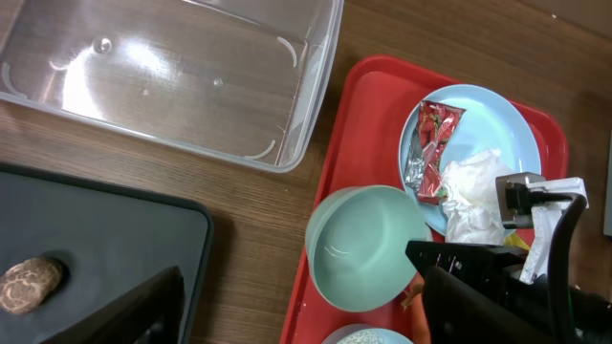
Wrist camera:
From the fingertips, the distance to the black tray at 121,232 comes to 270 millimetres.
The remaining forward travel before the fingers are even with the light blue round plate at 493,127 is 297 millimetres.
The left/right displacement of the light blue round plate at 493,127 relative to the tool tip is 232 millimetres right.
Projected onto the approach axis, the distance from the fingertips to the white tissue comes to 192 millimetres.
Measured sideways from the fingers, the position of the white tissue is 165 millimetres right.
